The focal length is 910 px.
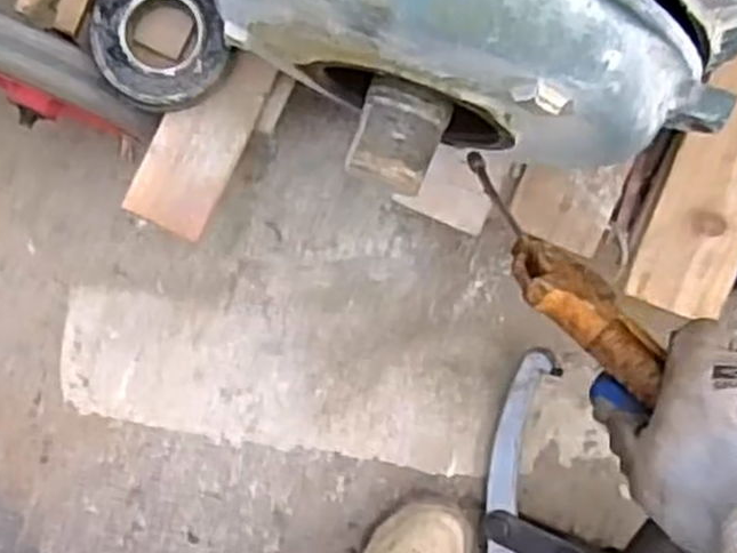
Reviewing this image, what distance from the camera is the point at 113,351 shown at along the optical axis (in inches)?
40.86

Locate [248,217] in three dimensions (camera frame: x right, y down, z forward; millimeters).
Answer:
(-140, -67, 1037)

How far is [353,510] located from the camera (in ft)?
3.466

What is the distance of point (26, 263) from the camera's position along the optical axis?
1025 millimetres

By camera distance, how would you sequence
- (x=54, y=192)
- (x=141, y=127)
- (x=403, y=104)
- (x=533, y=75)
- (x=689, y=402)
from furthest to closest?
(x=54, y=192)
(x=141, y=127)
(x=403, y=104)
(x=533, y=75)
(x=689, y=402)

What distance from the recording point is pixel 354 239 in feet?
3.447

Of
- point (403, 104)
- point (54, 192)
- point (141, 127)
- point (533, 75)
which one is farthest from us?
point (54, 192)

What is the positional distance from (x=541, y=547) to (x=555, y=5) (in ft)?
2.261

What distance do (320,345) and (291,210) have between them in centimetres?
15.8

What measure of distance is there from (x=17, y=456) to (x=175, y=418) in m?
0.195

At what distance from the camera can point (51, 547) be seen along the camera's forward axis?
1033 mm

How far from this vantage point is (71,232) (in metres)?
1.027

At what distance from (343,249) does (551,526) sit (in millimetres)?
391

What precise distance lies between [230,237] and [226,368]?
0.499ft

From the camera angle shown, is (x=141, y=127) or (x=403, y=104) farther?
(x=141, y=127)

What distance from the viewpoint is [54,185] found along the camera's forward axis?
1019 millimetres

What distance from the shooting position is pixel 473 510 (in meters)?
1.052

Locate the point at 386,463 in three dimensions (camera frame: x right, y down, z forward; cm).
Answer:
(1.8, 21.7, 105.8)

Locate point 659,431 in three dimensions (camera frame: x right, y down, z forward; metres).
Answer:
(0.127, 0.069, 0.422)

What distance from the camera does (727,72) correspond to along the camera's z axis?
30.61 inches

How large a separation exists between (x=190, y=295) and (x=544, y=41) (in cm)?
66.6

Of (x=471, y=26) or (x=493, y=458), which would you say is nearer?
(x=471, y=26)

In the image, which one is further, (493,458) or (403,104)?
(493,458)
